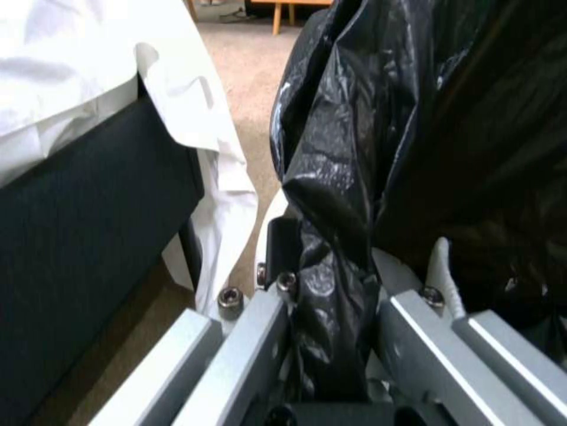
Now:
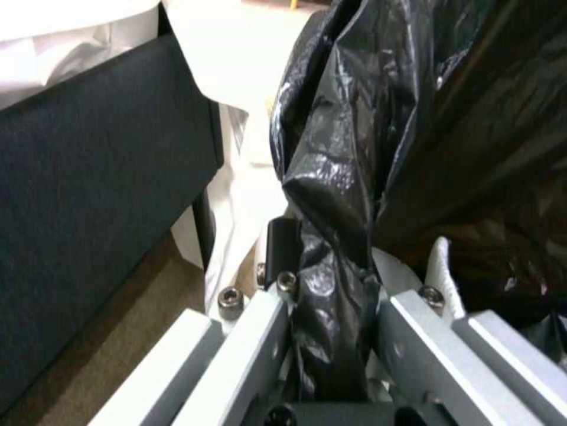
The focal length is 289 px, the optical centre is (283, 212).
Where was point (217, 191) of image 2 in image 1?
[201, 218]
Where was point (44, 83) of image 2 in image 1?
[45, 155]
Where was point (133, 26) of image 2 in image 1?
[116, 95]
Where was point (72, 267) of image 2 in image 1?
[74, 298]
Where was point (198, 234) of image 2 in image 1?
[186, 259]
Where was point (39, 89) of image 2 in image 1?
[42, 160]
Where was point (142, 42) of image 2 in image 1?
[124, 106]
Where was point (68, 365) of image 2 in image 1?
[74, 392]
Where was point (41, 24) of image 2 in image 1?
[43, 113]
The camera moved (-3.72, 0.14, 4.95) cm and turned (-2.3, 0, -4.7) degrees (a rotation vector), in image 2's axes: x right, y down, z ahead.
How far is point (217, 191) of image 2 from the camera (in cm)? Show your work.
Match in image 1: (201, 218)
Lens distortion: small
With the camera's turn undone = (201, 218) rotated by (2.3, 0, 4.7) degrees = (201, 200)
Shift in x = 201 - 217 = -16 px
Pixels from centre = 201 - 283 = -82 px
Depth = (focal length × move right - pixels from centre × move ahead) / shift = (289 × (-3.72) - (-82) × 4.95) / (-16) = (-1075.08 - (-405.9)) / (-16) = -669.18 / (-16) = 41.8 cm
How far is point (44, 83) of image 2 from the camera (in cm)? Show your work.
Match in image 1: (45, 155)
Lens distortion: small, but non-square pixels can throw off triangulation
Estimated depth ≈ 18.5 cm
